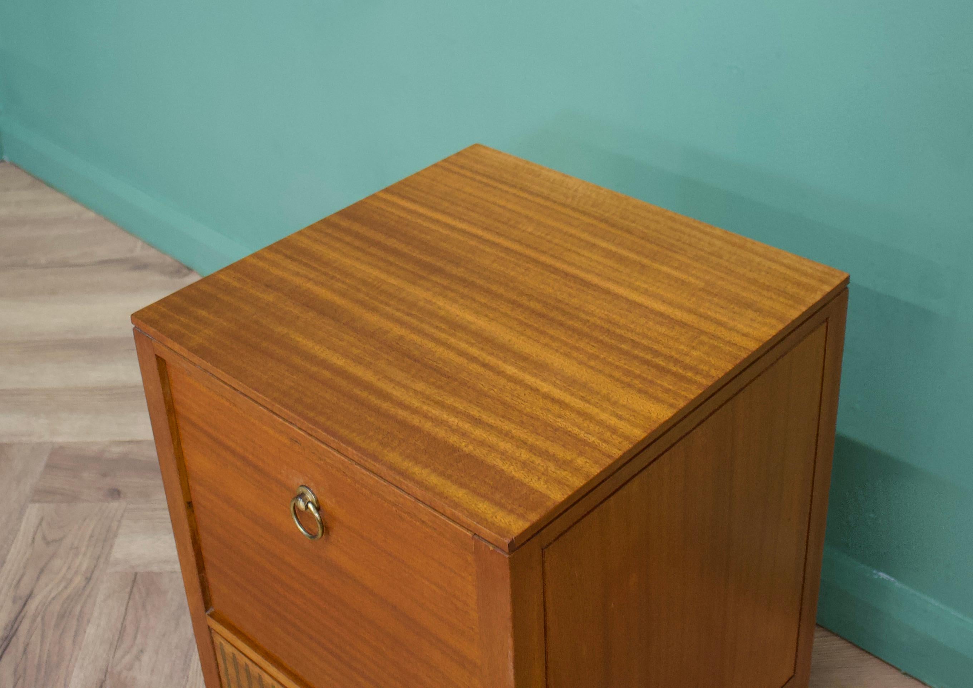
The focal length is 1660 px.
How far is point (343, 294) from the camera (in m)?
1.404
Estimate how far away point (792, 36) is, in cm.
150.9
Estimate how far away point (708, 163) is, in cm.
162.6
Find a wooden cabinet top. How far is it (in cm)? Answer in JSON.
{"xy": [492, 331], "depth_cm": 135.2}
